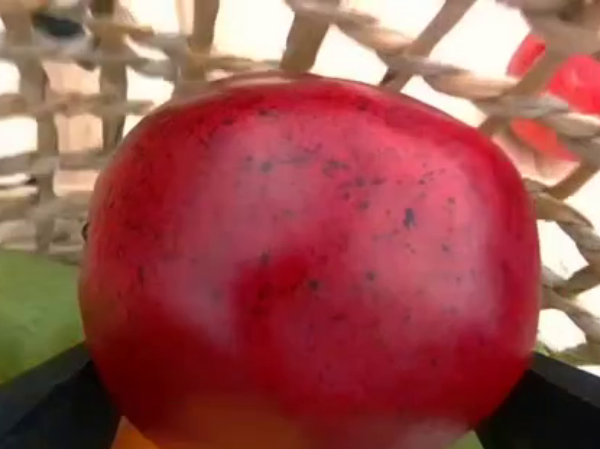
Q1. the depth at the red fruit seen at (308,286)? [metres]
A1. 0.065 m

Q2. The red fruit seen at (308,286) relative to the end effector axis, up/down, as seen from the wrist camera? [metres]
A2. Up: 0.030 m

